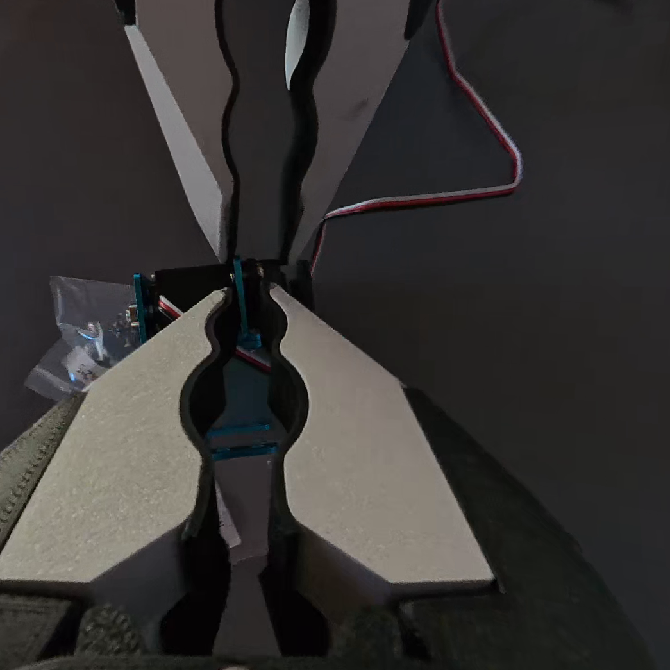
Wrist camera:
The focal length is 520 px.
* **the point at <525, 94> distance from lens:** 19 centimeters
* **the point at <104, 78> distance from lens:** 21 centimeters
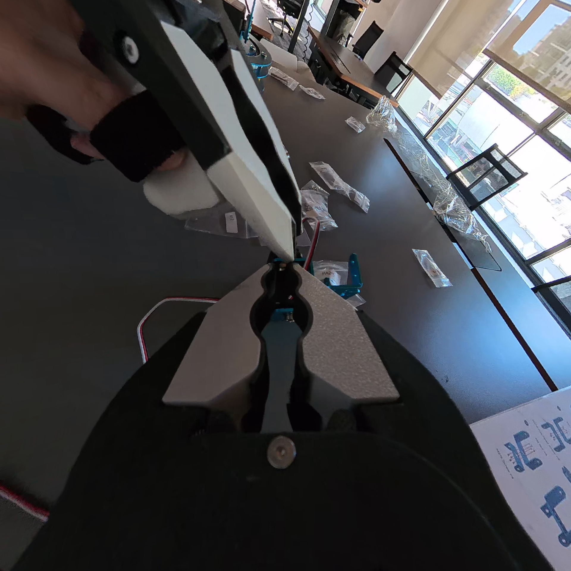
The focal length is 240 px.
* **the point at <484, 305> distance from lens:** 34 centimeters
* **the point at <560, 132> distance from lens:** 251 centimeters
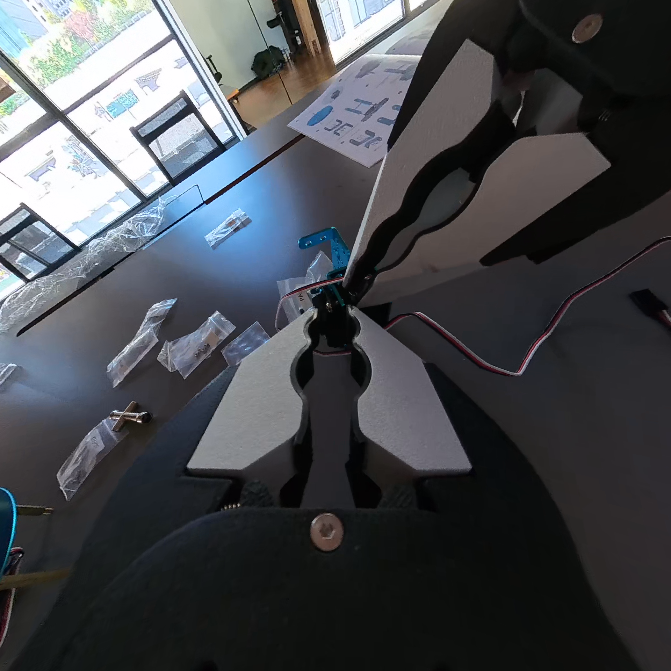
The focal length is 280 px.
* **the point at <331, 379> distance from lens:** 19 centimeters
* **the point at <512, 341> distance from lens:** 16 centimeters
